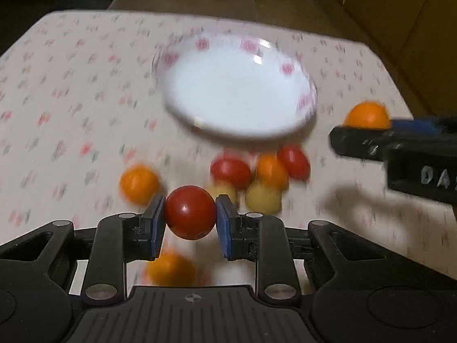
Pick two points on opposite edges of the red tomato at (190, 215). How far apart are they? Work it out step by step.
Real size ≈ 2.7 cm
Edges: (190, 185), (190, 240)
Size in pixels = 240 − 185 = 55 px
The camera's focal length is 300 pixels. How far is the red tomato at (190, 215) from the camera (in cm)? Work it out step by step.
Depth = focal length × real size ÷ size in pixels = 300 × 2.7 ÷ 55 = 14.7 cm
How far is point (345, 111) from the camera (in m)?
0.362
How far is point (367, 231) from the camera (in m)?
0.250
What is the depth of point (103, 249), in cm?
8.1
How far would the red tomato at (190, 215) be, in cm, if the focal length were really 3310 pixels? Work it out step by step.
Depth = focal length × real size ÷ size in pixels = 3310 × 2.7 ÷ 55 = 162.5 cm
